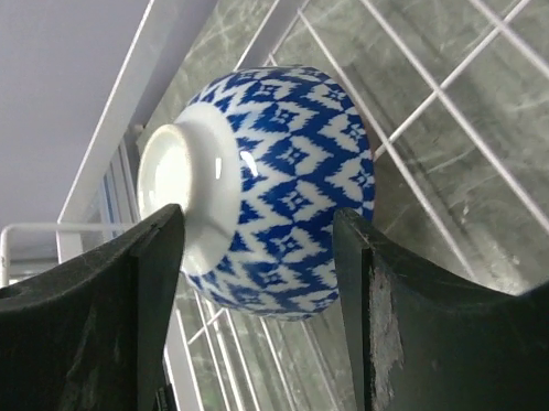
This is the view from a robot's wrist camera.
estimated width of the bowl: 9.9 centimetres
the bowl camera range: 15.0 centimetres
